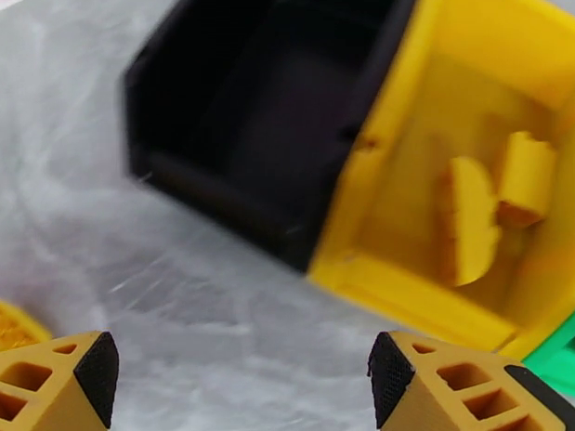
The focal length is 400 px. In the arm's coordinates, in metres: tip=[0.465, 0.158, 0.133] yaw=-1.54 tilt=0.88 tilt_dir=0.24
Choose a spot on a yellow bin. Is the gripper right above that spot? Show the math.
Yellow bin: pixel (500, 33)
Where the gripper would land: (302, 329)
Offset right in the picture ≈ 0.135 m
Offset up in the picture ≈ 0.145 m
Picture right, in the arm's axes = (cos(yaw), sin(yaw)) = (cos(-1.54), sin(-1.54)) = (0.031, -1.000)
Picture up, in the arm's axes = (-sin(yaw), cos(yaw)) = (1.000, 0.031)
Move = offset right × picture right + offset up × picture up = 0.135 × (0.031, -1.000) + 0.145 × (1.000, 0.031) = (0.149, -0.131) m
Goal = tip + move = (0.465, 0.158) + (0.149, -0.131) = (0.614, 0.027) m
Distance to move = √(0.149² + (-0.131)²) = 0.198 m
Lined up (within 0.02 m)? 0.198 ≥ 0.02, so no
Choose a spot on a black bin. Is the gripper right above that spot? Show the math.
Black bin: pixel (277, 80)
Where the gripper would land: (302, 329)
Offset right in the picture ≈ -0.007 m
Offset up in the picture ≈ 0.155 m
Picture right, in the arm's axes = (cos(yaw), sin(yaw)) = (cos(-1.54), sin(-1.54)) = (0.031, -1.000)
Picture up, in the arm's axes = (-sin(yaw), cos(yaw)) = (1.000, 0.031)
Move = offset right × picture right + offset up × picture up = -0.007 × (0.031, -1.000) + 0.155 × (1.000, 0.031) = (0.155, 0.012) m
Goal = tip + move = (0.465, 0.158) + (0.155, 0.012) = (0.620, 0.170) m
Distance to move = √(0.155² + 0.012²) = 0.155 m
Lined up (within 0.02 m)? 0.155 ≥ 0.02, so no
